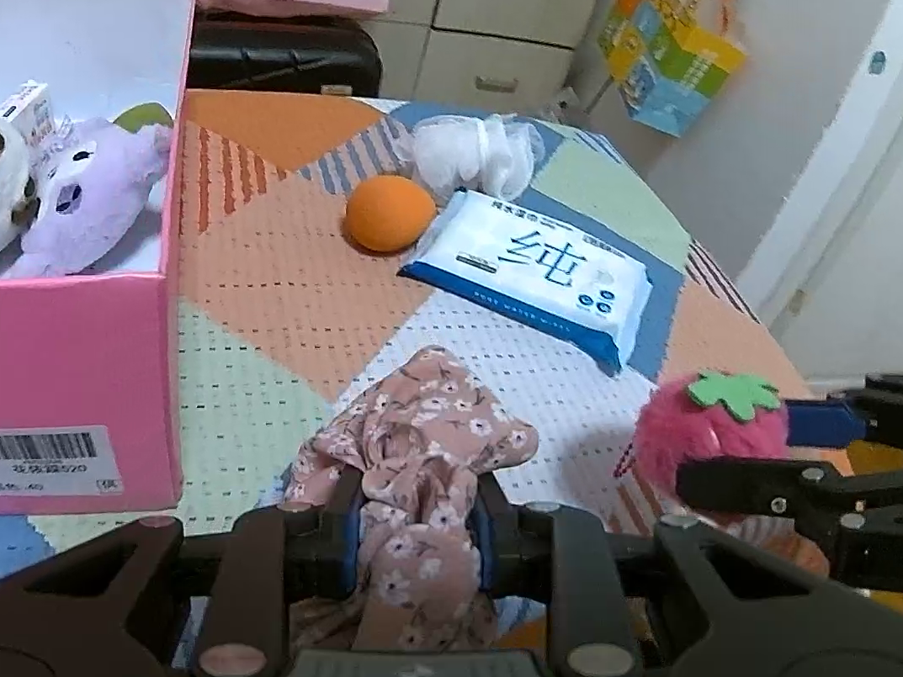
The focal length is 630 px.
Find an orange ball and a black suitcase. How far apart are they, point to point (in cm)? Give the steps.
Orange ball: at (388, 214), depth ≈ 32.0 cm
Black suitcase: at (283, 56), depth ≈ 85.7 cm
Gap across the image ≈ 39.0 cm
Depth gap = 85.7 - 32.0 = 53.7 cm
Distance = √(gap across the image² + depth gap²) = √(39.0² + 53.7²) = 66.4 cm
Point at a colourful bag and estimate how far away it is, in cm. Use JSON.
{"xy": [670, 53], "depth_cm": 82.7}
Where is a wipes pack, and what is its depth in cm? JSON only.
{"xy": [530, 262], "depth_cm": 32.7}
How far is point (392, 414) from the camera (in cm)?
14.8
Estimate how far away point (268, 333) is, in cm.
27.7
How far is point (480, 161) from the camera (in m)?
0.358
